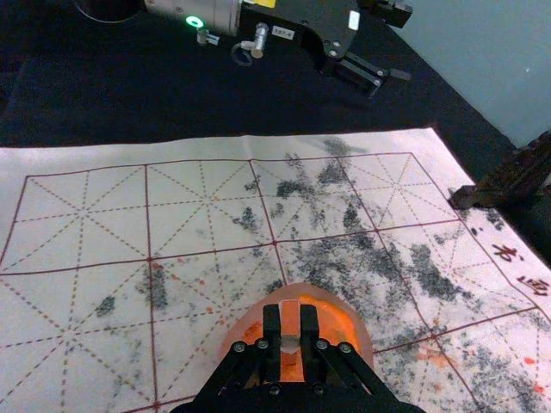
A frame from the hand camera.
The spot at pixel (x=27, y=74) — depth, in cm? Reply in plain English.
=> The depth is 37 cm.
How far does the spot at pixel (x=318, y=29) lie from the point of view of this shot, in cm? Reply in plain English.
=> Roughly 27 cm.
I wonder if the spot at pixel (x=209, y=348) is further away from the camera than the spot at pixel (x=281, y=255). Return a boolean.
=> false
